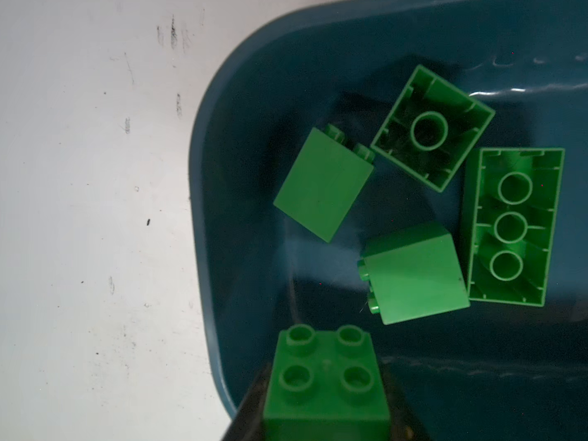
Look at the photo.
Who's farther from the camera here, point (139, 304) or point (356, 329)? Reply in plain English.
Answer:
Point (139, 304) is farther.
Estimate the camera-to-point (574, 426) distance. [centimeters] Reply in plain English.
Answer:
It's roughly 10.9 cm from the lens.
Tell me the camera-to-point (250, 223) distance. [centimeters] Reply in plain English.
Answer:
Maybe 13.6 cm.
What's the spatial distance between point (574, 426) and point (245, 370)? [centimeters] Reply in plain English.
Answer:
Somewhere around 14.6 cm.
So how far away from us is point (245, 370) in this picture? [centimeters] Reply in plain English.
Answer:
12.7 cm, roughly.
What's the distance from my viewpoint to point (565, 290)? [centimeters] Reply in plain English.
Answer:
I'd say 12.6 cm.
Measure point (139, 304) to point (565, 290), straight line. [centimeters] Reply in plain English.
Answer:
~26.2 cm
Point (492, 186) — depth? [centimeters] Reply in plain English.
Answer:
It's about 11.2 cm away.
